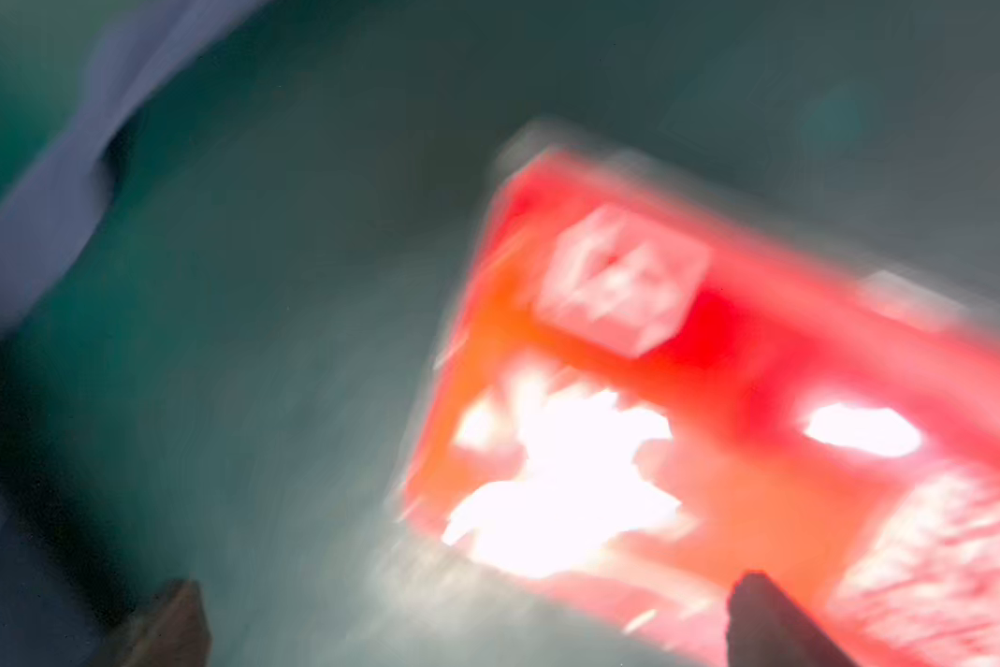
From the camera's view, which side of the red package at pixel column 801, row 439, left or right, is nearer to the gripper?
left

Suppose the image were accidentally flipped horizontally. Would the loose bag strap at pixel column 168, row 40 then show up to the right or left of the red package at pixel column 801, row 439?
right

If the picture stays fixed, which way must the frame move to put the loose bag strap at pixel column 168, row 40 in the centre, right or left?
left

